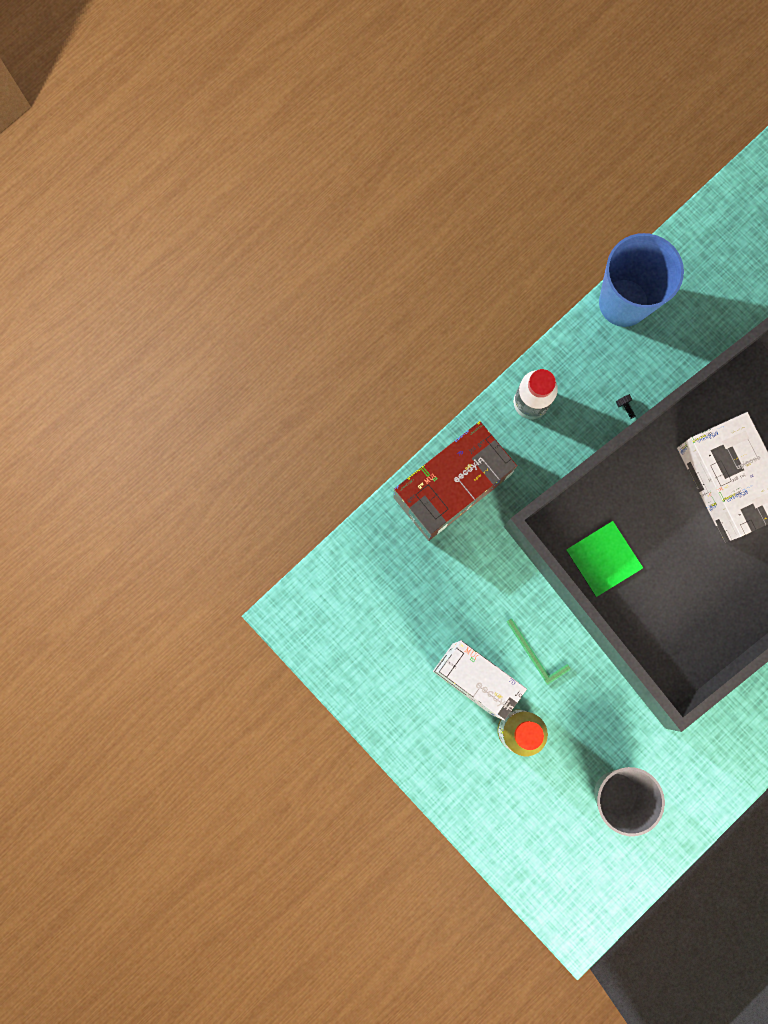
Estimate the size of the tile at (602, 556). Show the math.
Physical span ≈ 6.6 cm
Edge pixels: (589, 535), (619, 582)
Apparent span = sqrt((619 - 589)^2 + (582 - 535)^2) = 56 px
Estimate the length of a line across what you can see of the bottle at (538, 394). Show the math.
Physical span ≈ 4.1 cm
Edge pixels: (519, 385), (551, 401)
Apparent span = sqrt((551 - 519)^2 + (401 - 385)^2) = 36 px
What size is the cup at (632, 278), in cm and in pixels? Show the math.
Physical span ≈ 11.0 cm
Edge pixels: (599, 303), (675, 248)
Apparent span = sqrt((675 - 599)^2 + (303 - 248)^2) = 94 px
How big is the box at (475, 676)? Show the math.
Physical span ≈ 8.7 cm
Edge pixels: (445, 655), (514, 705)
Apparent span = sqrt((514 - 445)^2 + (705 - 655)^2) = 85 px
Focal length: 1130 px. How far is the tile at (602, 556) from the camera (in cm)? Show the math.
Distance from the camera = focal length * physical span / apparent span = 1130 * 6.6 / 56 = 133.2 cm
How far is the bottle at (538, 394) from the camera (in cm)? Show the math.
Distance from the camera = focal length * physical span / apparent span = 1130 * 4.1 / 36 = 128.7 cm
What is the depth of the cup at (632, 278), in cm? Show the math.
Distance from the camera = focal length * physical span / apparent span = 1130 * 11.0 / 94 = 132.2 cm
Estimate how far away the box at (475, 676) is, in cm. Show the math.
Distance from the camera = focal length * physical span / apparent span = 1130 * 8.7 / 85 = 115.7 cm
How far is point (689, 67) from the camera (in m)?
2.348
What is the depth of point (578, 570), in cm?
133.5
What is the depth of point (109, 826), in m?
2.138
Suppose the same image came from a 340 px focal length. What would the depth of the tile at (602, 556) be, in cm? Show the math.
Distance from the camera = focal length * physical span / apparent span = 340 * 6.6 / 56 = 40.1 cm
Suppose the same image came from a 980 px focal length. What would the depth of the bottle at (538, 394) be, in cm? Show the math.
Distance from the camera = focal length * physical span / apparent span = 980 * 4.1 / 36 = 111.6 cm
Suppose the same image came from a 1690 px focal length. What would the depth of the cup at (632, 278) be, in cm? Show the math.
Distance from the camera = focal length * physical span / apparent span = 1690 * 11.0 / 94 = 197.8 cm
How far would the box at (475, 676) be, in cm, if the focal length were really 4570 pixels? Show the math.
Distance from the camera = focal length * physical span / apparent span = 4570 * 8.7 / 85 = 467.8 cm
